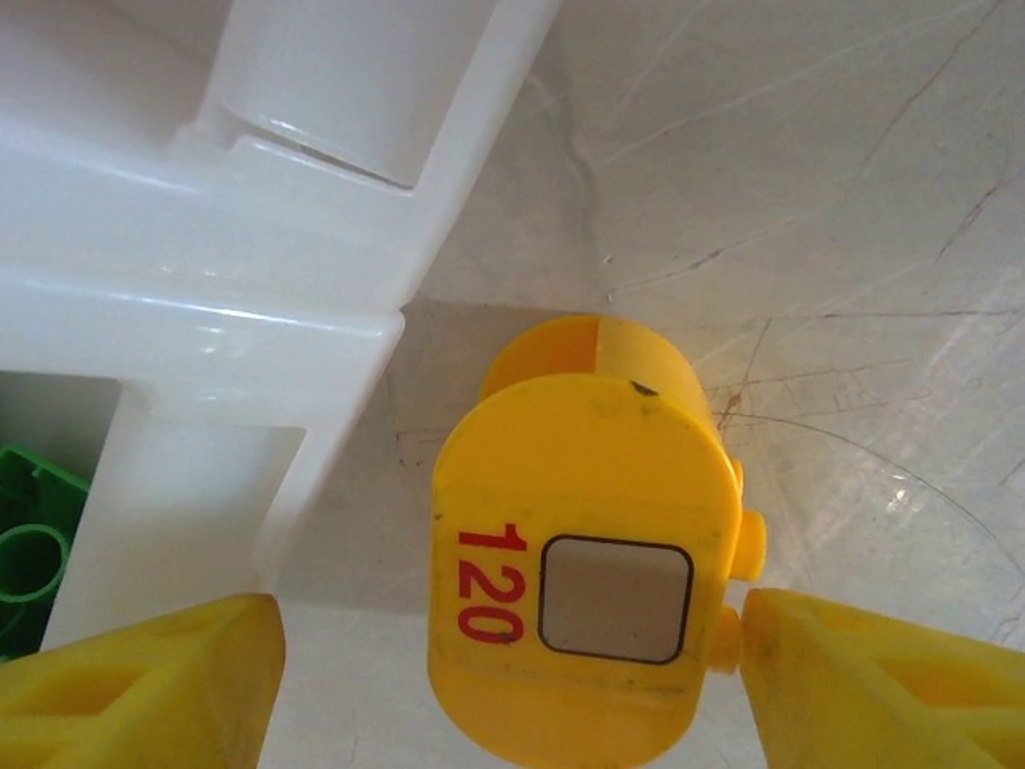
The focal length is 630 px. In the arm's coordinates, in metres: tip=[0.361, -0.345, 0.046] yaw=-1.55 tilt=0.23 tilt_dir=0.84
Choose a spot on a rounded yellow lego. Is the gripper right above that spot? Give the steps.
Rounded yellow lego: at (585, 577)
Where the gripper would land: (508, 624)
Gap right in the image ~ 0.011 m
Gap up in the image ~ 0.014 m
Image right, in the arm's axes = (cos(yaw), sin(yaw)) = (cos(-1.55), sin(-1.55)) = (0.021, -1.000)
Image up, in the arm's axes = (-sin(yaw), cos(yaw)) = (1.000, 0.021)
Move = gap right * image right + gap up * image up = 0.011 * (0.021, -1.000) + 0.014 * (1.000, 0.021) = (0.014, -0.011) m
New position = tip + move = (0.361, -0.345) + (0.014, -0.011) = (0.375, -0.356) m
Distance to move = sqrt(0.014**2 + (-0.011)**2) = 0.018 m
Lined up (within 0.02 m)? 0.018 < 0.02, so yes
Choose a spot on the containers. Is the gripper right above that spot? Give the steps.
Containers: at (273, 241)
Where the gripper would land: (508, 624)
Gap right in the image ~ -0.017 m
Gap up in the image ~ 0.056 m
Image right, in the arm's axes = (cos(yaw), sin(yaw)) = (cos(-1.55), sin(-1.55)) = (0.021, -1.000)
Image up, in the arm's axes = (-sin(yaw), cos(yaw)) = (1.000, 0.021)
Move = gap right * image right + gap up * image up = -0.017 * (0.021, -1.000) + 0.056 * (1.000, 0.021) = (0.056, 0.018) m
New position = tip + move = (0.361, -0.345) + (0.056, 0.018) = (0.417, -0.327) m
Distance to move = sqrt(0.056**2 + 0.018**2) = 0.059 m
Lined up (within 0.02 m)? 0.059 >= 0.02, so no
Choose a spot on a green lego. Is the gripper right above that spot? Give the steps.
Green lego: at (29, 537)
Where the gripper would land: (508, 624)
Gap right in the image ~ -0.088 m
Gap up in the image ~ 0.002 m
Image right, in the arm's axes = (cos(yaw), sin(yaw)) = (cos(-1.55), sin(-1.55)) = (0.021, -1.000)
Image up, in the arm's axes = (-sin(yaw), cos(yaw)) = (1.000, 0.021)
Move = gap right * image right + gap up * image up = -0.088 * (0.021, -1.000) + 0.002 * (1.000, 0.021) = (0.000, 0.088) m
New position = tip + move = (0.361, -0.345) + (0.000, 0.088) = (0.361, -0.257) m
Distance to move = sqrt(0.000**2 + 0.088**2) = 0.088 m
Lined up (within 0.02 m)? 0.088 >= 0.02, so no
